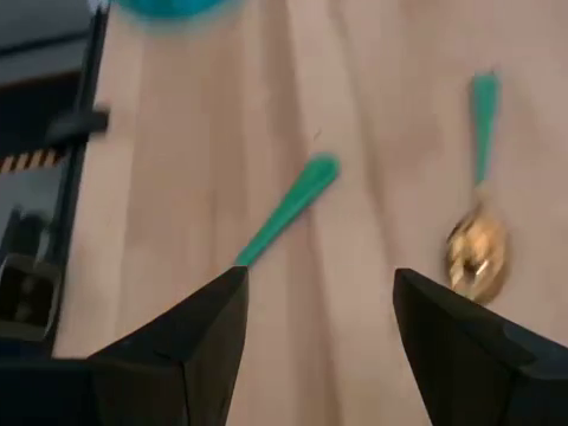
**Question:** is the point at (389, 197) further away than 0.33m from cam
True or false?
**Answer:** False.

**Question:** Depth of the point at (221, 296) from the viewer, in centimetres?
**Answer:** Around 8.3cm.

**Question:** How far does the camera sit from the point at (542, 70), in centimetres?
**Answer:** Around 26.7cm.

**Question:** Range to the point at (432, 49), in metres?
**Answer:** Around 0.293m.

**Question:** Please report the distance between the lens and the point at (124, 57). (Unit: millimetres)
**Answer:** Around 357mm.

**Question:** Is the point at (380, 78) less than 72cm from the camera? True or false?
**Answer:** True.

